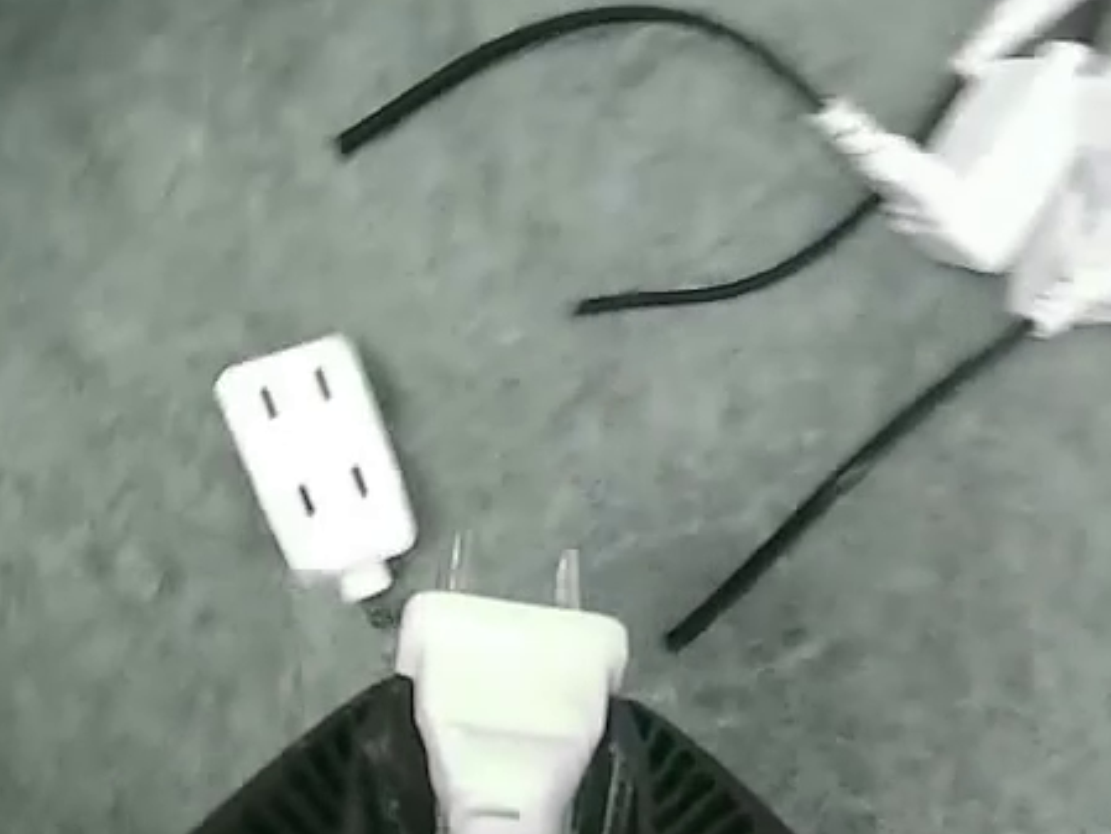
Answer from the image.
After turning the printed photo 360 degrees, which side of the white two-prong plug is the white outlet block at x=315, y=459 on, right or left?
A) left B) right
A)
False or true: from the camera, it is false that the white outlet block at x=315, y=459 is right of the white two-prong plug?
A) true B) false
A)
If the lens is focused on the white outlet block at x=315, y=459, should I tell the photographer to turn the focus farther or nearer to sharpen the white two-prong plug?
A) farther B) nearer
B)
